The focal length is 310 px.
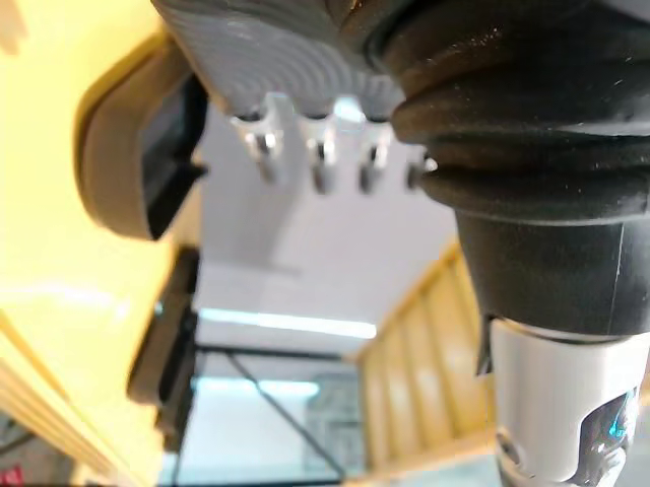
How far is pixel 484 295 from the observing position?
0.286ft

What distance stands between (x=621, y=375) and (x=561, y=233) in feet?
0.148

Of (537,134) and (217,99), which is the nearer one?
(537,134)

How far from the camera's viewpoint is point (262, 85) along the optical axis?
97 mm

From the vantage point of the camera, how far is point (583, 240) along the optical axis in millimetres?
67

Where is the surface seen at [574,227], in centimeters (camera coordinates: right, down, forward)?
(5.1, -0.5, 6.7)

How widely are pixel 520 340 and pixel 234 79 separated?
113 mm

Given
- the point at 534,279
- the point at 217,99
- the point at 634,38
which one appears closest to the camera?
the point at 634,38

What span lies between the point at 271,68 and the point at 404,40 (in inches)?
1.70

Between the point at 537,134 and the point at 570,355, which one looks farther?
the point at 570,355

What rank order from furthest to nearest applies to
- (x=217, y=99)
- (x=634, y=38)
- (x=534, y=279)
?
(x=217, y=99)
(x=534, y=279)
(x=634, y=38)

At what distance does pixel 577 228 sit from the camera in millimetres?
67

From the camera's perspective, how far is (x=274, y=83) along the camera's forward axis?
9.6 cm

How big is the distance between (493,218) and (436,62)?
3.5cm

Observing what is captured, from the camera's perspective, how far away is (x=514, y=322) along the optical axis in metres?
0.083

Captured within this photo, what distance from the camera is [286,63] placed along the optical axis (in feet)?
0.283

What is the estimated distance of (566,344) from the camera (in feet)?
0.259

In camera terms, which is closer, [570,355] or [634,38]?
[634,38]

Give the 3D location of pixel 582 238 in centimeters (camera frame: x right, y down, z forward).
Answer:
(5.4, -0.3, 6.7)

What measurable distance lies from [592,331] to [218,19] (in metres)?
0.115

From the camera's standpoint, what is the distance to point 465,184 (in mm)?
67

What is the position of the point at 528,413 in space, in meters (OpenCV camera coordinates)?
(0.058, 0.048, 0.092)

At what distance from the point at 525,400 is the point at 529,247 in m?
0.050
